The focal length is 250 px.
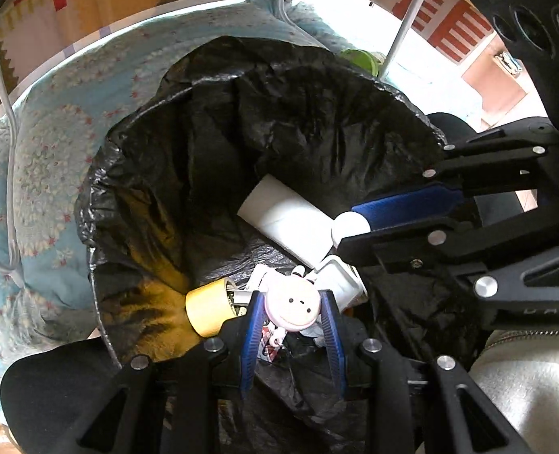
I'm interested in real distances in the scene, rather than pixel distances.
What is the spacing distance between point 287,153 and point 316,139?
0.104 feet

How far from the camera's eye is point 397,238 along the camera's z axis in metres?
0.089

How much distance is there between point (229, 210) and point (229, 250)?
42 millimetres

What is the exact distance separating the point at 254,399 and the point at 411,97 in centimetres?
56.0

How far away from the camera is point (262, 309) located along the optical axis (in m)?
0.111

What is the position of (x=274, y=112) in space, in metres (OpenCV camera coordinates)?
(-0.003, -0.064, 0.128)

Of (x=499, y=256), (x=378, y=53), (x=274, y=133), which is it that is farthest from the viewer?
(x=378, y=53)

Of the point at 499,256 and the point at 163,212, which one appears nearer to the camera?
the point at 499,256

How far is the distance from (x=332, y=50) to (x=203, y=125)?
18.28 inches

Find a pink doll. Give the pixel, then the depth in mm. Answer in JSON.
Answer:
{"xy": [294, 305], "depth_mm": 111}

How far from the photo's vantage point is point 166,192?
131mm

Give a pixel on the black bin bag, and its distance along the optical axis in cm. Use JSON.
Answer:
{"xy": [326, 94], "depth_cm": 14.6}

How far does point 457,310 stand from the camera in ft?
0.430

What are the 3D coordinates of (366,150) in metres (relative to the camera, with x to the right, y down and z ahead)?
(0.071, -0.064, 0.190)

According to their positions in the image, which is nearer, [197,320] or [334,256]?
[197,320]

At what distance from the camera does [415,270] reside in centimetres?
8.1

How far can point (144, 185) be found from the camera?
0.103 meters

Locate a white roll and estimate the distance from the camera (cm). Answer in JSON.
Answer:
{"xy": [285, 220], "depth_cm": 24.6}

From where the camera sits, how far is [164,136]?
9.9cm

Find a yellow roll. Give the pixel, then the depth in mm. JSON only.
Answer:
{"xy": [207, 310], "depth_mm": 188}

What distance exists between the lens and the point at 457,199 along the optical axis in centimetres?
9.2
